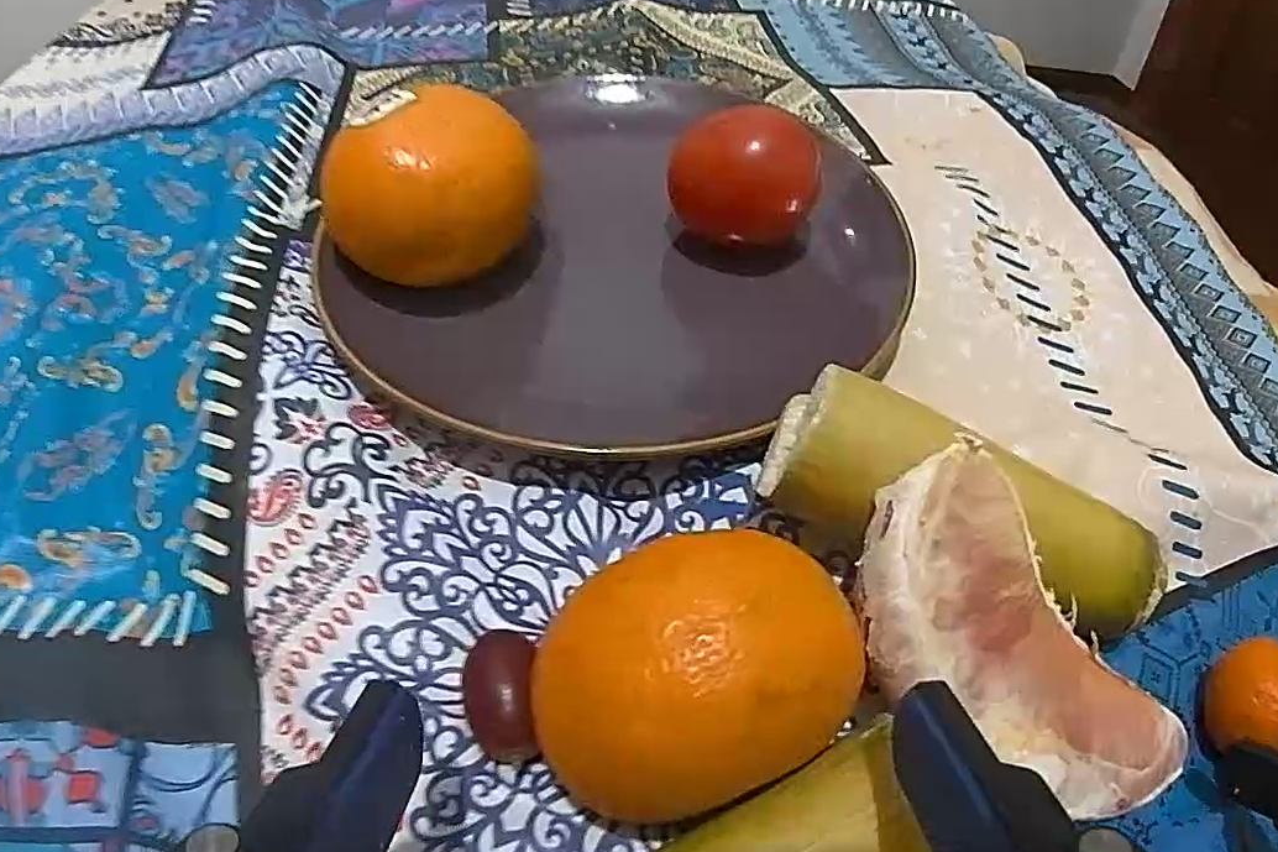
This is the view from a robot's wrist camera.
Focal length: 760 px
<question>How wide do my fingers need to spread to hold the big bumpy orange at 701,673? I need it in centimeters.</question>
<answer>roughly 6.2 cm</answer>
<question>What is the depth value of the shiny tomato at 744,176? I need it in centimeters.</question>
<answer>roughly 21.8 cm</answer>
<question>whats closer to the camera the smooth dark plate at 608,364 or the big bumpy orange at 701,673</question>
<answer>the big bumpy orange</answer>
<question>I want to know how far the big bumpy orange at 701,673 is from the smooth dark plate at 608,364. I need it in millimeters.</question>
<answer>roughly 119 mm</answer>
